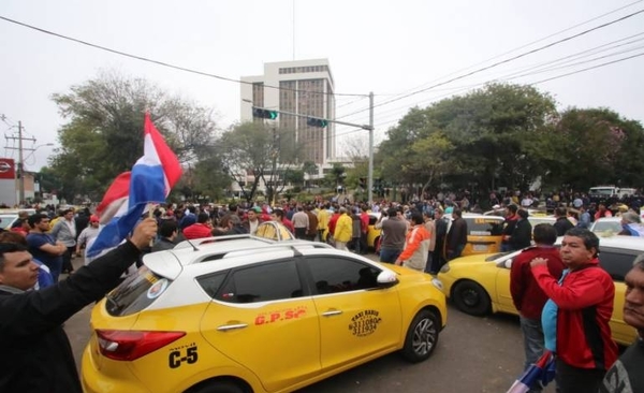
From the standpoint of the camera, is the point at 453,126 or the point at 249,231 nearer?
the point at 249,231

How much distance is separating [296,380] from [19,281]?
2371 millimetres

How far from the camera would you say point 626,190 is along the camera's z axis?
41.2 m

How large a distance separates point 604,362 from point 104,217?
12.5ft

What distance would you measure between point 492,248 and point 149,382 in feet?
27.6

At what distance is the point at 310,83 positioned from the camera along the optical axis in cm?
6731

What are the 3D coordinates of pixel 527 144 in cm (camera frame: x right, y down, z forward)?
(1636, -414, 2792)

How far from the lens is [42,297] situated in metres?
1.53

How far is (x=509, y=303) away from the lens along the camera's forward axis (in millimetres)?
5555

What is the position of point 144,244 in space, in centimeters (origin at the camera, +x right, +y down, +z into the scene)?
(-93, 25, 184)

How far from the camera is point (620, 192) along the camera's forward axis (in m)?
39.6

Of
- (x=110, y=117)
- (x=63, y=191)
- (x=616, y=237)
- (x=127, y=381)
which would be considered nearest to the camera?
(x=127, y=381)

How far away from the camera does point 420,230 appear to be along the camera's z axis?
627 centimetres

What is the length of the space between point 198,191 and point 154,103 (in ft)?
64.1

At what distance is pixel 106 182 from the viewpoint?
24594mm

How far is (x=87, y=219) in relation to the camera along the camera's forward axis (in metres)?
11.5

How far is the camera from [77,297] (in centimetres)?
156

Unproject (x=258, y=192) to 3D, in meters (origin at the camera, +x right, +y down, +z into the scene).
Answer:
(-12.54, -0.74, 68.88)

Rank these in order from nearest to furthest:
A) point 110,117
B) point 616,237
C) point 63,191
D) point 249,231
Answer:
point 616,237 → point 249,231 → point 110,117 → point 63,191

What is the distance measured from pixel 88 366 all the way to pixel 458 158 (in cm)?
3002

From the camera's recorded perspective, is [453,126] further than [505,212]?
Yes

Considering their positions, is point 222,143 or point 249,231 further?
point 222,143

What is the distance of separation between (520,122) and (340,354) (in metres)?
31.1
